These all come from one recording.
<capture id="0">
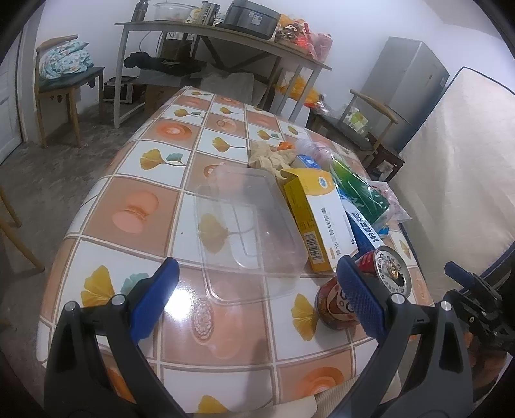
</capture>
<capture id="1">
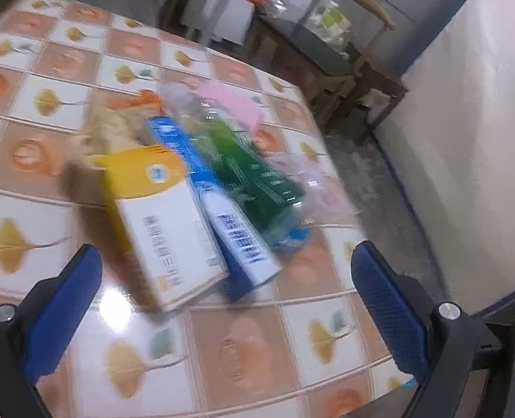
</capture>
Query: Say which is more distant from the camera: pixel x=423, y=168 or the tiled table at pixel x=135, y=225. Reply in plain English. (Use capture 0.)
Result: Pixel x=423, y=168 lies farther out.
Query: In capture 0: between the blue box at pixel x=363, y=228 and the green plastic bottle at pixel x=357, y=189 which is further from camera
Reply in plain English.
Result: I'd go with the green plastic bottle.
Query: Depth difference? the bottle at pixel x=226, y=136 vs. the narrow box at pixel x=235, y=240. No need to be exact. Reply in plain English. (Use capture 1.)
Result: Depth difference is 50 mm.
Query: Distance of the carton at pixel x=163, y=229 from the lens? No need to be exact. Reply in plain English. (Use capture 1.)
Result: The carton at pixel x=163, y=229 sits about 247 mm away.
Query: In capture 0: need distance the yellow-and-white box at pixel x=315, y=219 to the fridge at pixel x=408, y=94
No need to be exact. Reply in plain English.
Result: I get 2074 mm.
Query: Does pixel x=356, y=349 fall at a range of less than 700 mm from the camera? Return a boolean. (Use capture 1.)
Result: true
